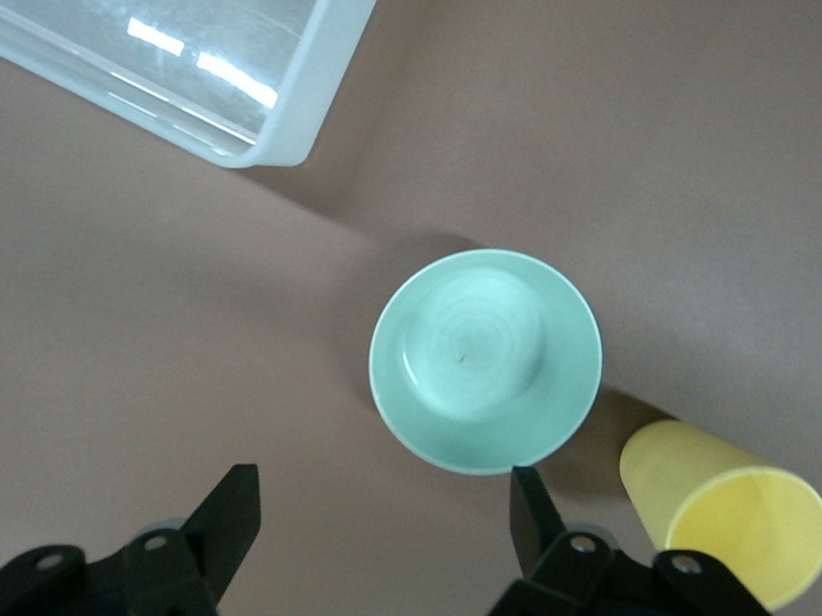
1. Ignoring horizontal offset, is the cup down or up from the bowl located at x=486, y=356 in the frame?
Down
2. Going by the image alone, is the cup on the right or the left of the bowl located at x=486, y=356?
Right
